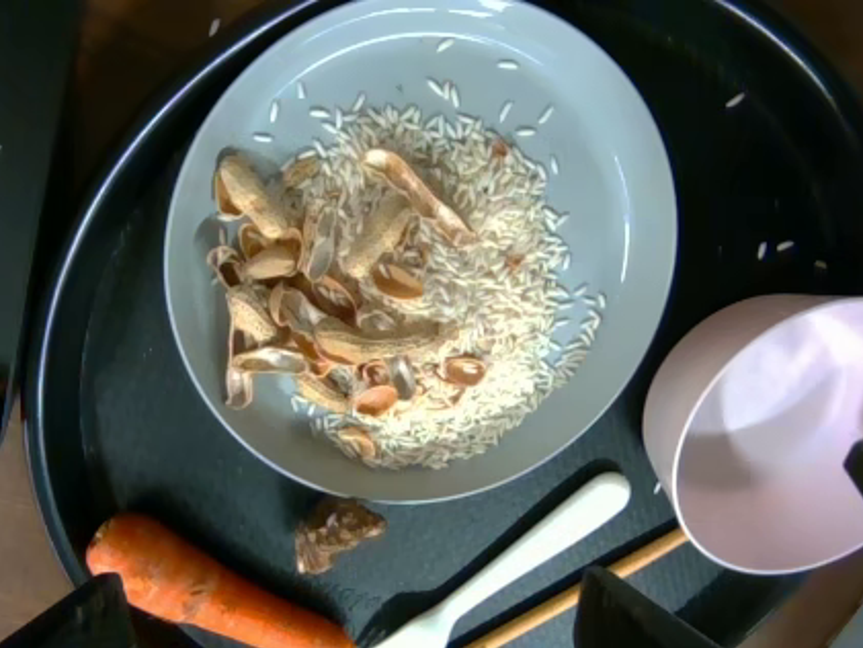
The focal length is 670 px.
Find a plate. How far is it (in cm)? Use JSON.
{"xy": [382, 52], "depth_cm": 22.0}
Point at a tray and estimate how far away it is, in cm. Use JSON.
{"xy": [777, 160], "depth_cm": 26.0}
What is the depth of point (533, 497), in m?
0.305
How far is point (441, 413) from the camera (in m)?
0.274
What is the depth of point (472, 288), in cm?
24.2
